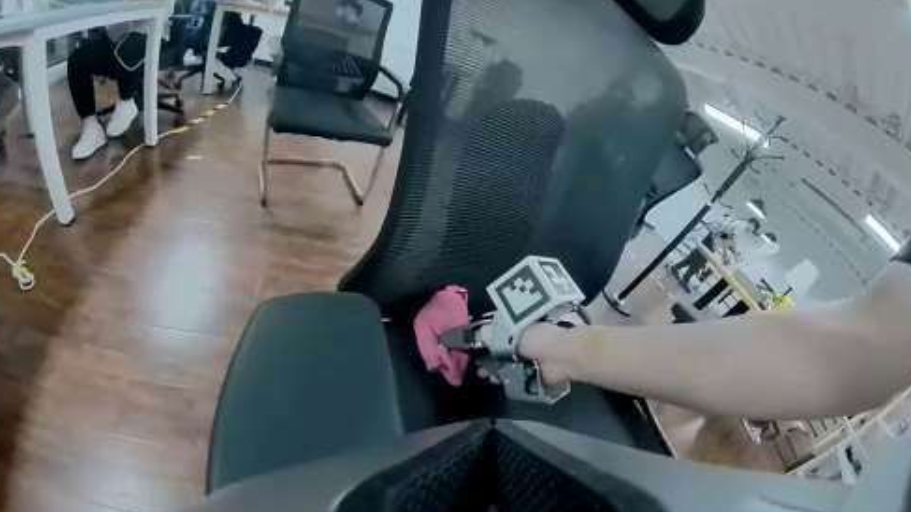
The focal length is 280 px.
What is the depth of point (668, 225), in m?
3.268
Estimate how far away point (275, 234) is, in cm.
95.1
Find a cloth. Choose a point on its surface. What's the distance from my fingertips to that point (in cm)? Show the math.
Where the fingertips would meet: at (503, 422), depth: about 11.0 cm
Cloth: at (438, 326), depth: about 38.5 cm
Ahead = object depth - fingertip depth = 38.5 - 11.0 = 27.5 cm
Right of the fingertips: about -7.1 cm
Down from the fingertips: about -0.7 cm
Straight-line distance = sqrt(ahead^2 + right^2 + down^2) = sqrt(27.5^2 + (-7.1)^2 + (-0.7)^2) = 28.4 cm
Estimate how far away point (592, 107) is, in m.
0.318
